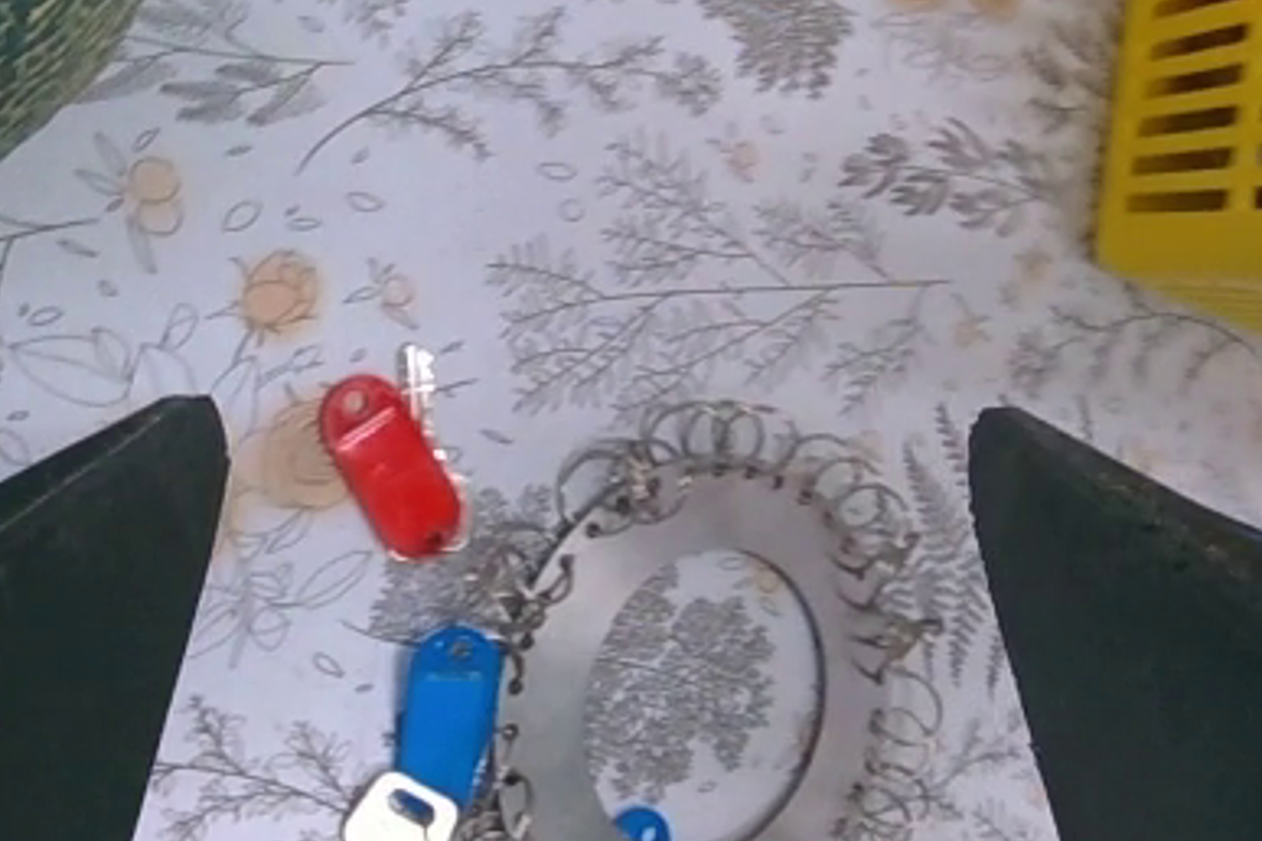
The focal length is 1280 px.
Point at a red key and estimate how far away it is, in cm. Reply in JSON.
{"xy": [392, 474], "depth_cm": 31.0}
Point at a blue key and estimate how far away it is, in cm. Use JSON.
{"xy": [451, 686], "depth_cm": 31.2}
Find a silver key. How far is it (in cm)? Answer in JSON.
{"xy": [402, 826], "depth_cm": 31.3}
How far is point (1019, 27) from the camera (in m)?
0.445
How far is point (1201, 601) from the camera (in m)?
0.093
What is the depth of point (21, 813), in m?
0.101
